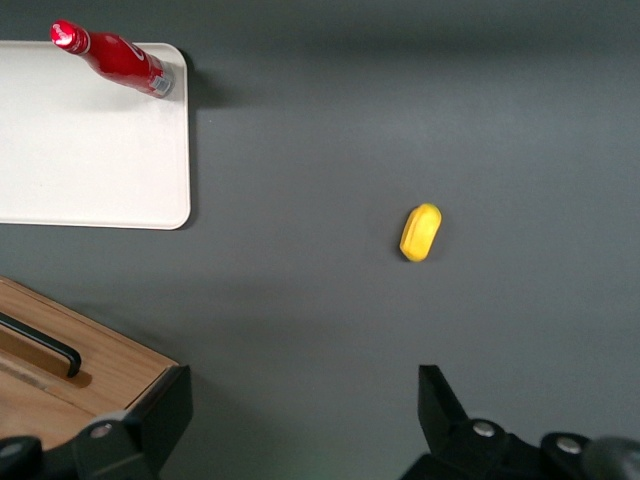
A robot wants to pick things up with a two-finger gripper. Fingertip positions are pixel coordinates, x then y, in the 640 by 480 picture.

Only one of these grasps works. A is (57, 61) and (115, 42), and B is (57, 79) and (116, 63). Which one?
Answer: A

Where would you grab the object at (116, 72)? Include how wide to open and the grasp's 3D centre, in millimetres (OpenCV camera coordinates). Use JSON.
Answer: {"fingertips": [[71, 62], [96, 25]], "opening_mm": 47, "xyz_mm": [-256, -209, 405]}

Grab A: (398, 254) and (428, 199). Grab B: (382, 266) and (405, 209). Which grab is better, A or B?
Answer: A

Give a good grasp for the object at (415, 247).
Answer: [[398, 223], [436, 237]]

